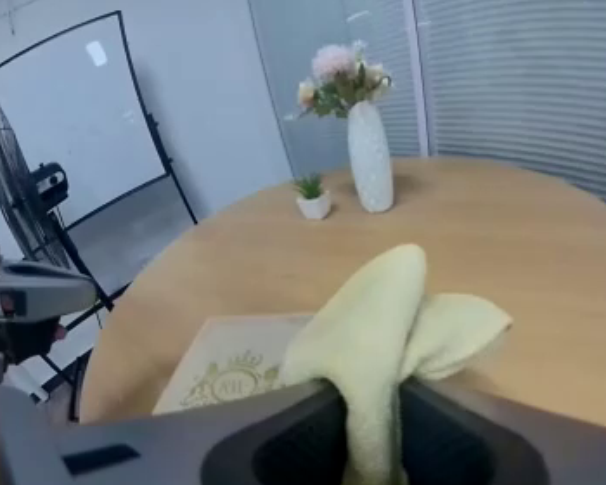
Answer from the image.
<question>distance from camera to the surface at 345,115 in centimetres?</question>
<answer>47.7 centimetres</answer>
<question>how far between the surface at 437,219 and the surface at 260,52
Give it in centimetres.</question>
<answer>160.2 centimetres</answer>
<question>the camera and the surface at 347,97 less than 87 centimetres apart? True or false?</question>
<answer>True</answer>
